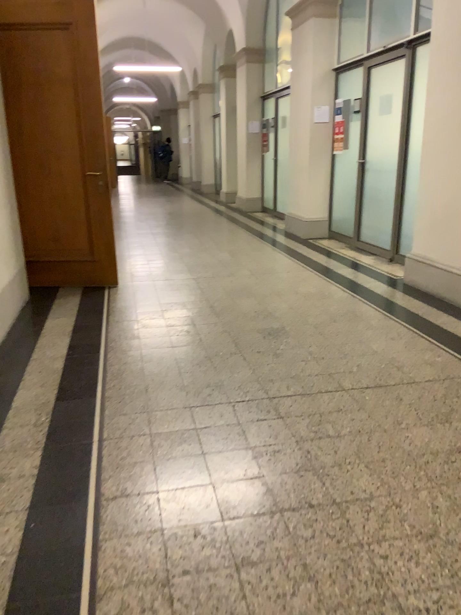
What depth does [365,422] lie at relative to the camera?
90.8 inches

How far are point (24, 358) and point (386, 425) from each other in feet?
6.96

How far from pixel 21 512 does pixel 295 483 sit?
38.2 inches

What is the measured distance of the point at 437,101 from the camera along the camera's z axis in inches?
163

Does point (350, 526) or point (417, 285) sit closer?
point (350, 526)

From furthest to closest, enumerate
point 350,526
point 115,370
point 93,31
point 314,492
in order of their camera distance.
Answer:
1. point 93,31
2. point 115,370
3. point 314,492
4. point 350,526

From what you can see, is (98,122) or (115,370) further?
(98,122)

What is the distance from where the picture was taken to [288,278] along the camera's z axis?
480 cm

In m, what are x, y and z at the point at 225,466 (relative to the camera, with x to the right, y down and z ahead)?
(-0.01, 0.64, 1.99)

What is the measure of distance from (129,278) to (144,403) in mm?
2459

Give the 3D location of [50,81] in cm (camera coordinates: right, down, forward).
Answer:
(-150, -183, 425)

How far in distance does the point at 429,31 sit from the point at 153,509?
161 inches

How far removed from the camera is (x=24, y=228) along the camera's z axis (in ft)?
14.6

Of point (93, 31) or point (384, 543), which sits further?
point (93, 31)

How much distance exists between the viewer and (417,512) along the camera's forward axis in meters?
1.73

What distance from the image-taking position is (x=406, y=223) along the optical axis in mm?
4531

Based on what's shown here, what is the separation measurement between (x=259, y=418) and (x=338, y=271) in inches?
115

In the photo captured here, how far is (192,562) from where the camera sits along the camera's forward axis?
1523mm

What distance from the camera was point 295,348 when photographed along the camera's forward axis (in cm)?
317

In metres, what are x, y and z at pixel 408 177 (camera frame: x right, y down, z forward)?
(1.56, -1.07, 4.45)

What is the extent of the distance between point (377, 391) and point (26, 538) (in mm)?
1738

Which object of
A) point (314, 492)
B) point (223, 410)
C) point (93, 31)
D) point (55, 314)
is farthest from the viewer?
point (93, 31)

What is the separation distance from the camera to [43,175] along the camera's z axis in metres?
4.43
